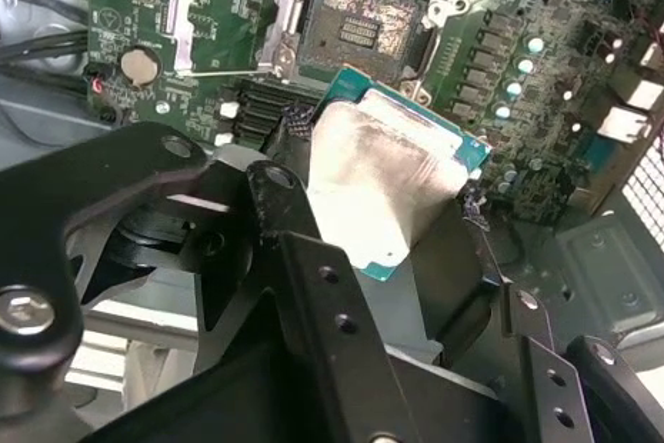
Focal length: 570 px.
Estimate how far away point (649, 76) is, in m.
0.29
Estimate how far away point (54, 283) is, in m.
0.07
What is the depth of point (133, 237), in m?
0.10
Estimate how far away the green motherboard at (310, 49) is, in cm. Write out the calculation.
Physical span ≈ 29.5 cm
Edges: (89, 49), (629, 49)
Apparent span = 629 - 89 = 540 px
Depth = focal length · physical span / apparent span = 570 · 29.5 / 540 = 31.1 cm
